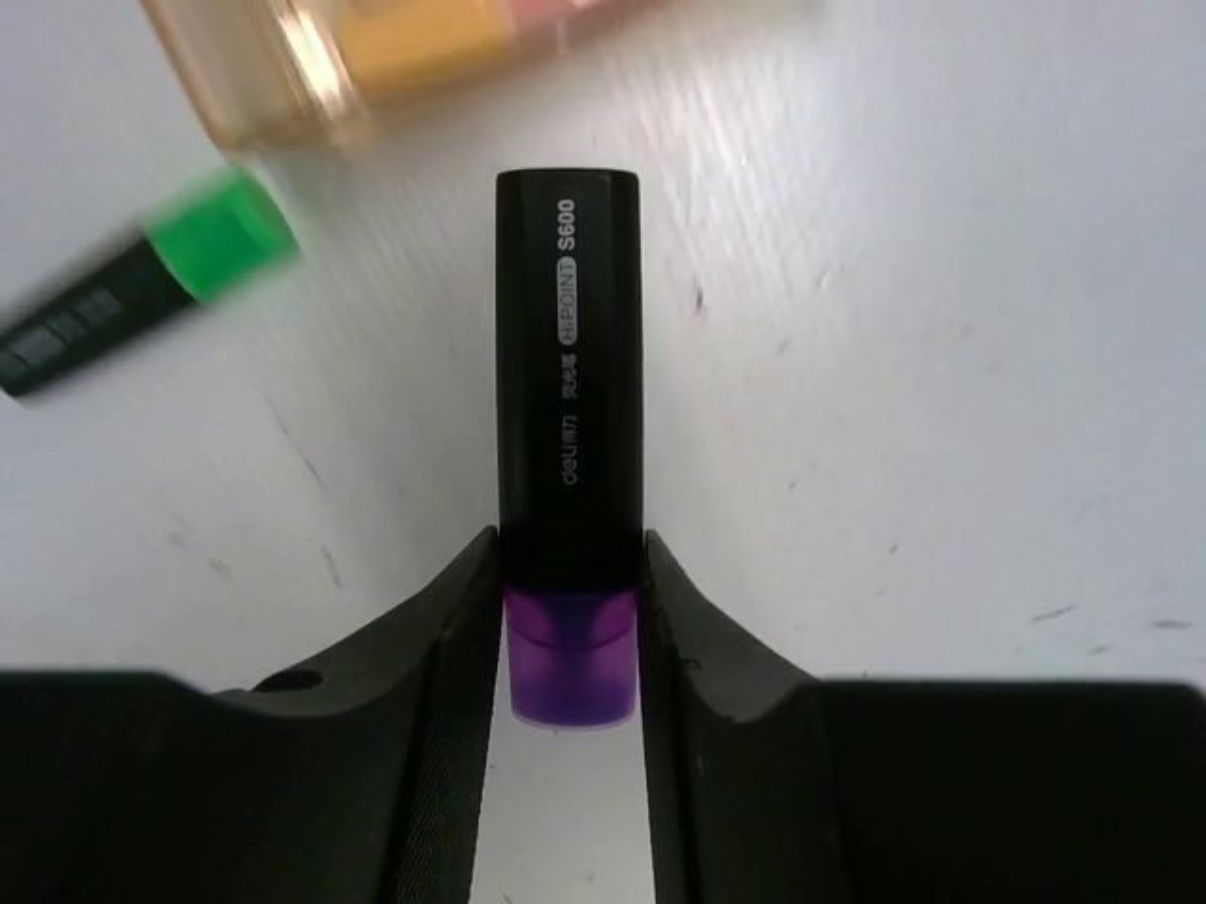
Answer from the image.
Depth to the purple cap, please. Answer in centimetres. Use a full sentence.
The estimated depth of the purple cap from the camera is 13.9 cm.
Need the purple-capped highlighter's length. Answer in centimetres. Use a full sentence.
Physically, the purple-capped highlighter is about 10.3 cm in length.
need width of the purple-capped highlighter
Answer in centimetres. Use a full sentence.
In reality, the purple-capped highlighter is 2.6 cm wide.
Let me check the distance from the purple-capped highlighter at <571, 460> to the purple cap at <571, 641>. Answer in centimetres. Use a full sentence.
The 3D distance between the purple-capped highlighter at <571, 460> and the purple cap at <571, 641> comes to 3.5 cm.
